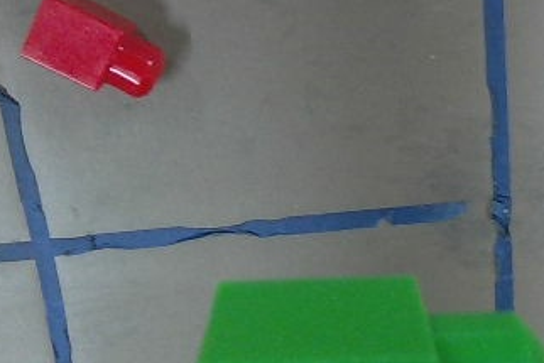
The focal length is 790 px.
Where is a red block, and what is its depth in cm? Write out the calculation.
Location: (78, 39)
Opposite edges: (35, 17), (158, 78)
Apparent size = sqrt((158 - 35)^2 + (78 - 17)^2) = 137 px
Actual size: about 5.9 cm
Distance from the camera = focal length * actual size / apparent size = 790 * 5.9 / 137 = 34.0 cm
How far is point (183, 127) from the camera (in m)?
0.391
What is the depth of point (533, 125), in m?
0.392
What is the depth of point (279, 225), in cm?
40.6
